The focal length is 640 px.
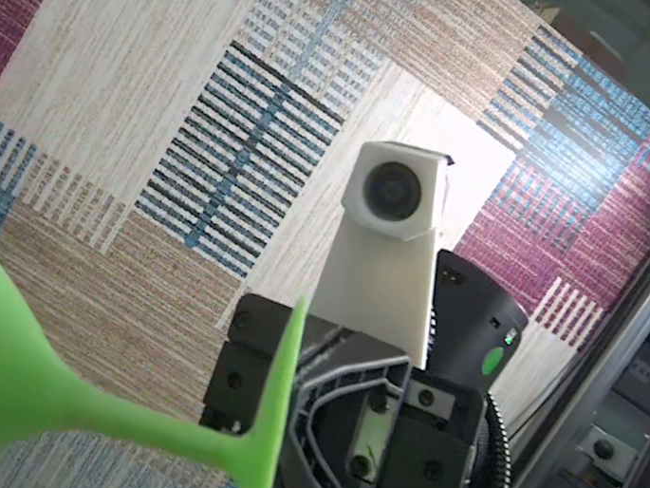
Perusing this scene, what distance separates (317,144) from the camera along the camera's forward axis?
30.08 inches

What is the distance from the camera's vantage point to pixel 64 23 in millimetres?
662

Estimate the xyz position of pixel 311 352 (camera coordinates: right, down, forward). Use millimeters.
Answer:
(-7, 32, 213)

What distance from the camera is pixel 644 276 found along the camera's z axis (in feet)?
3.003

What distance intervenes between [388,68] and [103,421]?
2.200 feet

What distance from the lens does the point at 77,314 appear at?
0.732m

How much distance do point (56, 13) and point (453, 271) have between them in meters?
0.543

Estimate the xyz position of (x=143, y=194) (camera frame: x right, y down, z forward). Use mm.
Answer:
(-219, -56, 723)

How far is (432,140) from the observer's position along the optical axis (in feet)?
2.633

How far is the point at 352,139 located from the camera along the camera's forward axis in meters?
0.774

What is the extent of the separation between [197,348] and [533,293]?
1.425 feet

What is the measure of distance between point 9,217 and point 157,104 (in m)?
0.214

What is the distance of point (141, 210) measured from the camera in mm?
726

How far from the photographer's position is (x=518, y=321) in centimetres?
36.6

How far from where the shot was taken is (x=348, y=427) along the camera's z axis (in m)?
0.238

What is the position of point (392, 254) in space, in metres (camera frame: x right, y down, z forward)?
(0.024, 0.003, 0.271)

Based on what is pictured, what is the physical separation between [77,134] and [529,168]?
0.551 metres
